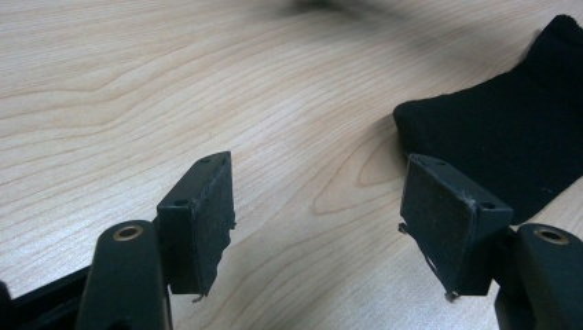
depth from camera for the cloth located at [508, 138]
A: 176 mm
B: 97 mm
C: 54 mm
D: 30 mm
A
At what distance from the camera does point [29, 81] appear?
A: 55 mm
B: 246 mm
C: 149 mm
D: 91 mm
C
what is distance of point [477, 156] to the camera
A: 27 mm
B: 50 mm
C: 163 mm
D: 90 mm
C
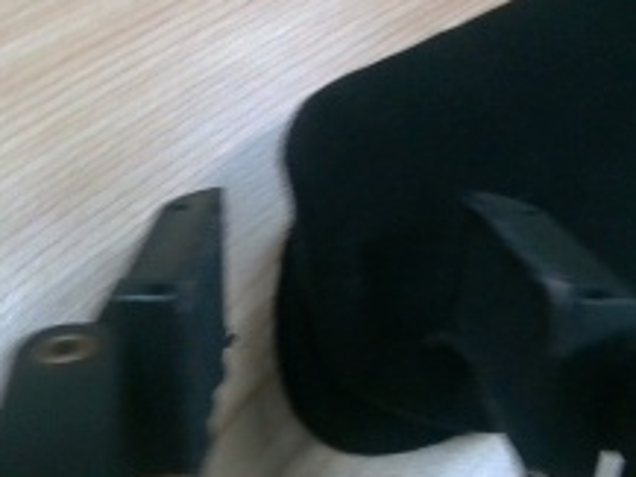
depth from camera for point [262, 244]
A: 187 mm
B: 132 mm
B
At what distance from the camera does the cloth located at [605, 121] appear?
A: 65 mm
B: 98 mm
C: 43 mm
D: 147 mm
D
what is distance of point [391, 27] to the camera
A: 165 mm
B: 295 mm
A
